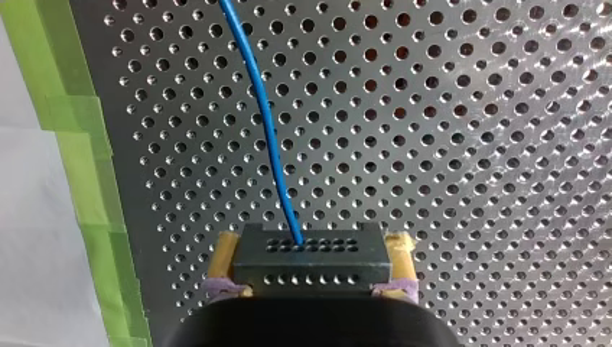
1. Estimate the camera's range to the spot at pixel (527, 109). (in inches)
~11.6in
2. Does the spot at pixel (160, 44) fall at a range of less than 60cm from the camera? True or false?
True
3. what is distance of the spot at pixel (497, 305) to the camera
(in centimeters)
~36.8cm
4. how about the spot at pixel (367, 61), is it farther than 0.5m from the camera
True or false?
False
